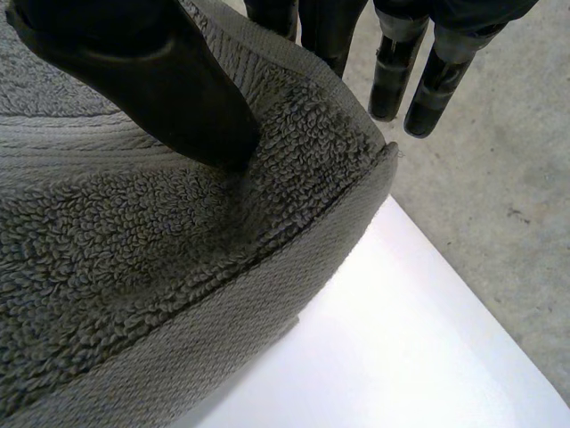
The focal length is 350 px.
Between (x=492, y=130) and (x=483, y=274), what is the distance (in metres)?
0.191

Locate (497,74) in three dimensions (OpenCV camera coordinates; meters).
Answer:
(0.272, -0.172, 0.438)

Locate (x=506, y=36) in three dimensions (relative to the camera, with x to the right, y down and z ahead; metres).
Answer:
(0.277, -0.216, 0.429)

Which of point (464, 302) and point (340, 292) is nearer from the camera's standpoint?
point (340, 292)

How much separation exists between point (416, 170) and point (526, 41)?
7.77 inches

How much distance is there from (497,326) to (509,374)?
0.252 feet

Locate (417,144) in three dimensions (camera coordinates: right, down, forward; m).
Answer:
(0.192, -0.094, 0.496)

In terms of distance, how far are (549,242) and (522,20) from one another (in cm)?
27.3

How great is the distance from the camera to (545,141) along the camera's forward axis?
1.384 feet

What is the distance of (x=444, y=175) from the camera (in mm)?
483

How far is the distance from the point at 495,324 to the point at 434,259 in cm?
11.4

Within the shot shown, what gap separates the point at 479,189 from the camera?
0.464 meters

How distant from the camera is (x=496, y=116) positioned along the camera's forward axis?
0.444 metres

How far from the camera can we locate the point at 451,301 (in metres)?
0.422

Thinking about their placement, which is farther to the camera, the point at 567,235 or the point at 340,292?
the point at 567,235

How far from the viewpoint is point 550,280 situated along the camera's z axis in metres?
0.435

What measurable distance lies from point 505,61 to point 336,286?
364 millimetres

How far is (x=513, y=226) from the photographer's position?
1.471 ft

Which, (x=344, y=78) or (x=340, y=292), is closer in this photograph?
(x=340, y=292)

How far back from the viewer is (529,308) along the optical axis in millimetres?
449

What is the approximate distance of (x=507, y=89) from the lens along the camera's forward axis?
435 mm
